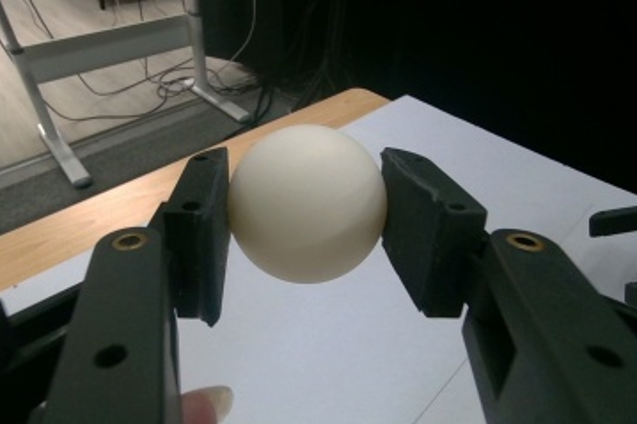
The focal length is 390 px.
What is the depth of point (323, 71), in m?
1.607
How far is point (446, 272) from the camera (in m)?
0.085
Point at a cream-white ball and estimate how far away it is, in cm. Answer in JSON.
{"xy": [306, 203], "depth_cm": 10.0}
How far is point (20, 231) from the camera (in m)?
0.414
